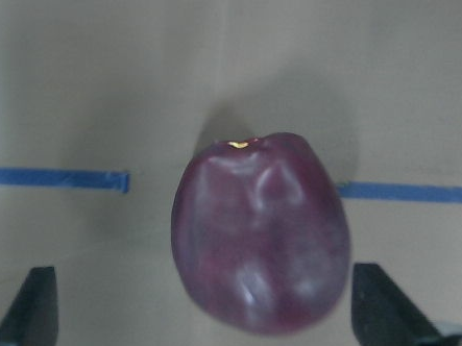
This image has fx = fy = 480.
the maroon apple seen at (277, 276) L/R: right
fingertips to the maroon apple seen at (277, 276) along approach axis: 4 cm
